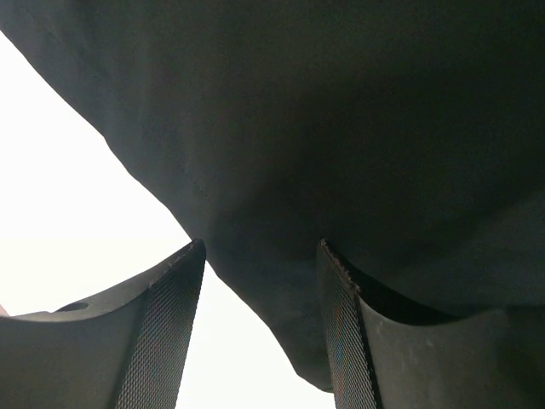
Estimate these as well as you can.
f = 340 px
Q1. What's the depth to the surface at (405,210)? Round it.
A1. About 13 centimeters.

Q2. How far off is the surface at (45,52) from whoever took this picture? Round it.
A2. About 14 centimeters.

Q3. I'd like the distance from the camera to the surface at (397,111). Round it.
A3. About 11 centimeters.

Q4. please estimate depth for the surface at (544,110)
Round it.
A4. About 10 centimeters.

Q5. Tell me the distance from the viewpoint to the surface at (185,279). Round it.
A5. About 12 centimeters.

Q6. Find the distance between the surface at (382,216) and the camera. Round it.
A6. About 13 centimeters.

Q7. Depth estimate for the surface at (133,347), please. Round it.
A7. About 8 centimeters.

